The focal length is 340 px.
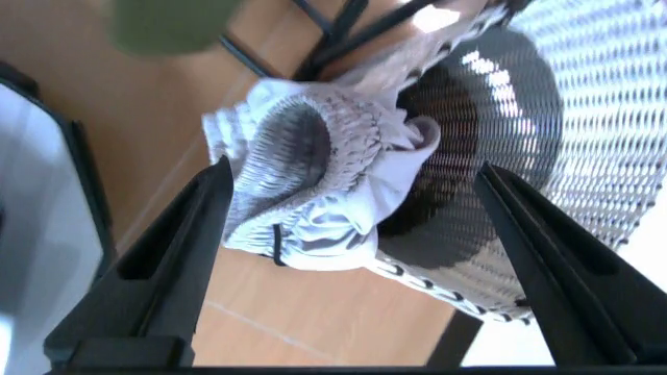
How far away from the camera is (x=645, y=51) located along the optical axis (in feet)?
1.426

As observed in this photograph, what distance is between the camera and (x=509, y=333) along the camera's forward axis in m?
0.811

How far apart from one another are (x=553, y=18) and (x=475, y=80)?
147 mm

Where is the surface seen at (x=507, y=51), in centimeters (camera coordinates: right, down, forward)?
(30.3, -23.3, 57.5)

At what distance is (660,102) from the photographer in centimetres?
41.7

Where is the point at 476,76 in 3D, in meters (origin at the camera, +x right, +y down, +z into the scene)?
(0.269, -0.204, 0.618)

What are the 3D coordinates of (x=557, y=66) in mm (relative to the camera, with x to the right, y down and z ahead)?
(350, -187, 516)

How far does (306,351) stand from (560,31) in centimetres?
78.7

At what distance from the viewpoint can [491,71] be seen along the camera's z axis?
599 mm

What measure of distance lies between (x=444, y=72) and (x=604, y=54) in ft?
0.826

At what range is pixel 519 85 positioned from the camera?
1.850 ft

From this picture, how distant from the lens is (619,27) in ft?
1.499

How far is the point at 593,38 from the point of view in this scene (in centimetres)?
47.9

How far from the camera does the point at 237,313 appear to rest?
2.286ft

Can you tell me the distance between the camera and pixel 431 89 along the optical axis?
0.673 metres
